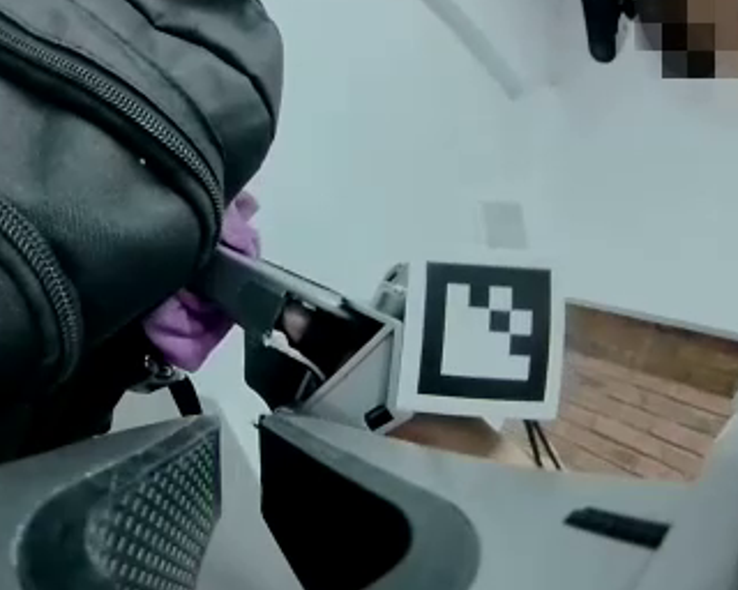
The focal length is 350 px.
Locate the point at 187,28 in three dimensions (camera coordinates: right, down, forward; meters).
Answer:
(-0.068, -0.114, 0.107)

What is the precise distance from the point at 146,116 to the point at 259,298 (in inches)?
3.90

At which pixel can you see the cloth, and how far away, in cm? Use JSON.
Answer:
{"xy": [204, 307], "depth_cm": 17.1}

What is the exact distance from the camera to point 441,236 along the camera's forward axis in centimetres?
114.2

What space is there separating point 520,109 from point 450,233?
0.666 m

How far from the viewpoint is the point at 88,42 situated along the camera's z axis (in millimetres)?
64

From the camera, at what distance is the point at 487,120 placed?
1225mm

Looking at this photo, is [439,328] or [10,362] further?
[439,328]

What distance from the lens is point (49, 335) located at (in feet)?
0.189

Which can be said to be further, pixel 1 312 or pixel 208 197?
pixel 208 197

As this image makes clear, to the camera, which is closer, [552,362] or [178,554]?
[178,554]

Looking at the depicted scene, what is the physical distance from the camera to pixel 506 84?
1272 mm

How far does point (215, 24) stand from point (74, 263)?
0.126 meters

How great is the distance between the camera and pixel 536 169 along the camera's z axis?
1.296 meters

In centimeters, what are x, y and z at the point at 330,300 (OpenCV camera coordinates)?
(-1.7, 0.3, 15.8)

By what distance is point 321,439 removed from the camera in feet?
0.309

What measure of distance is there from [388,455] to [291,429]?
0.029 meters

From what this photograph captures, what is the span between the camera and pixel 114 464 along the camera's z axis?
59mm
